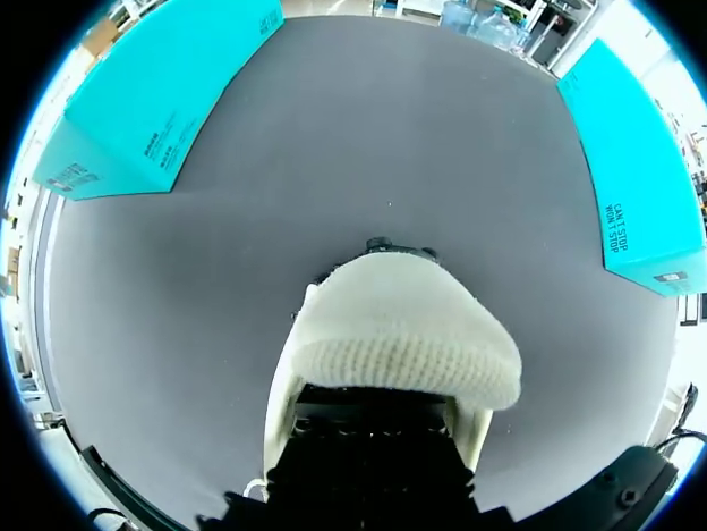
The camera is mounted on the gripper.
depth reading for point [326, 75]: 17.4cm
range point [264, 306] to point [243, 315]: 1.8cm
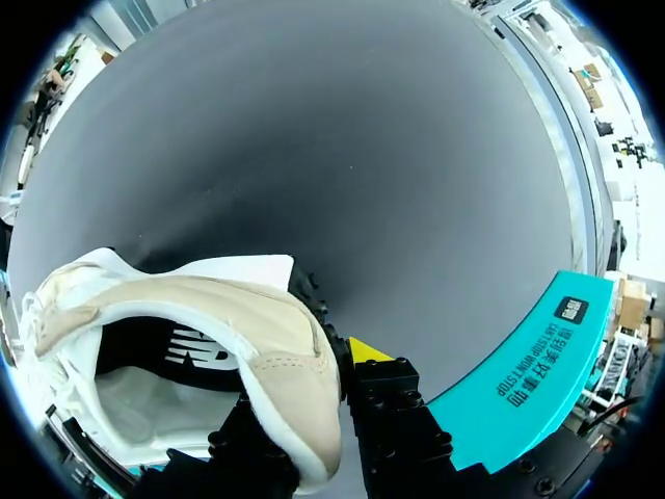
depth reading for the heel collar at [296, 364]: 6.6cm
range point [206, 99] to point [481, 351]: 40.8cm
